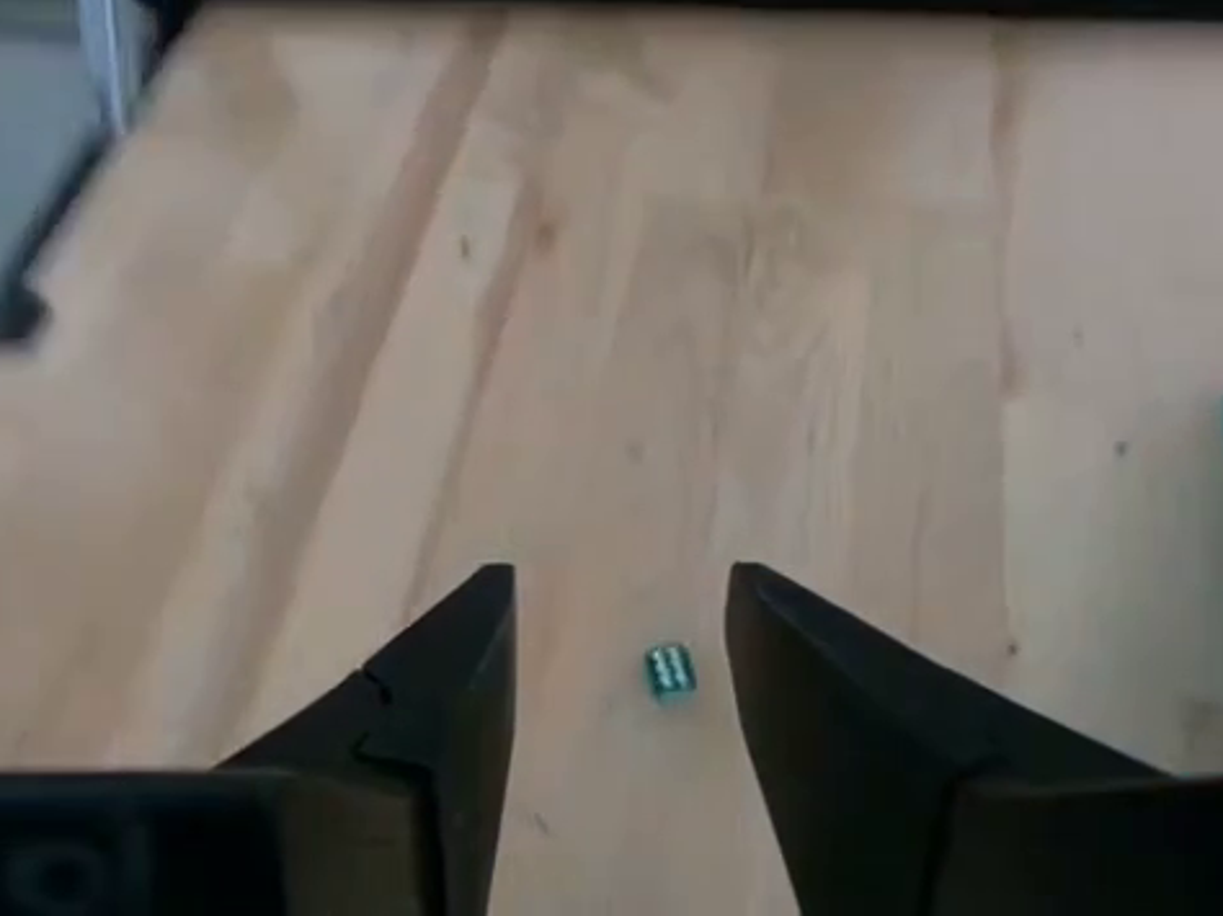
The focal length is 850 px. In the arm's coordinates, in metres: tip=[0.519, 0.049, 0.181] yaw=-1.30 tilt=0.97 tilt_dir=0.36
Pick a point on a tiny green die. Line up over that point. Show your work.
Tiny green die: pixel (666, 672)
Spot straight below the gripper: (650, 845)
Gap right in the picture ≈ 0.009 m
Gap up in the picture ≈ 0.047 m
Picture right, in the arm's axes = (cos(yaw), sin(yaw)) = (cos(-1.30), sin(-1.30)) = (0.267, -0.964)
Picture up, in the arm's axes = (-sin(yaw), cos(yaw)) = (0.964, 0.267)
Move = gap right × picture right + gap up × picture up = 0.009 × (0.267, -0.964) + 0.047 × (0.964, 0.267) = (0.048, 0.004) m
Target = tip + move = (0.519, 0.049) + (0.048, 0.004) = (0.567, 0.053) m
Length of the move = √(0.048² + 0.004²) = 0.048 m
Lined up before moving (within 0.02 m)? 0.048 ≥ 0.02, so no
